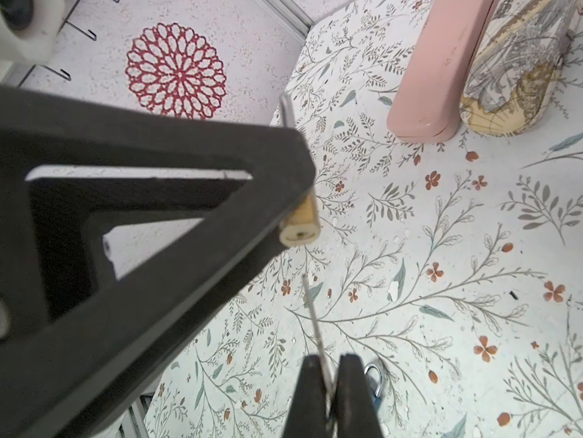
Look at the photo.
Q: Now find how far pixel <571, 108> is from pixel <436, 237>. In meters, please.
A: They're about 0.133 m apart.
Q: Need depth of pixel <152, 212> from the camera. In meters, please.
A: 0.109 m.
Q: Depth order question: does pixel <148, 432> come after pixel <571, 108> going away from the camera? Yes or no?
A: yes
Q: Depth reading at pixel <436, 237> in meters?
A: 0.279 m, roughly.
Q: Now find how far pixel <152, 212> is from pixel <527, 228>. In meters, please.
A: The distance is about 0.233 m.
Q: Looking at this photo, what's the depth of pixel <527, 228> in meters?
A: Estimated at 0.222 m.
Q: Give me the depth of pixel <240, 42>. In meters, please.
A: Pixel <240, 42> sits about 0.686 m away.
